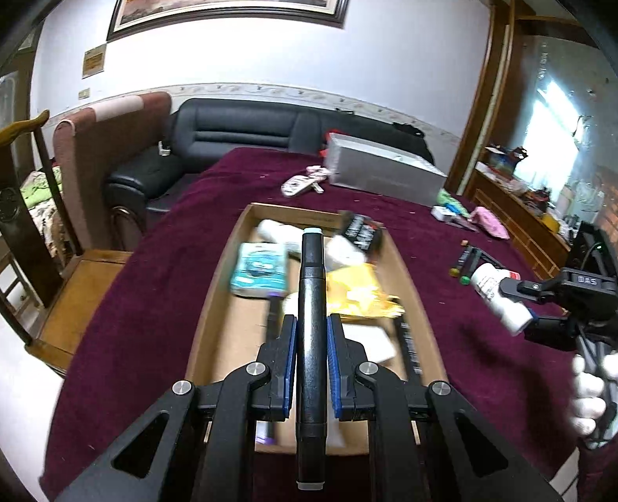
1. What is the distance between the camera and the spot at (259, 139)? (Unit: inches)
about 52.8 inches
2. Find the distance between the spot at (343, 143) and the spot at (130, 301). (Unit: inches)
about 24.7 inches
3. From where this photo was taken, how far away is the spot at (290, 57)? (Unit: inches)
about 48.9 inches
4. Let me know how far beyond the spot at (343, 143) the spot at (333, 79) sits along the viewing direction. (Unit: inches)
about 28.9 inches
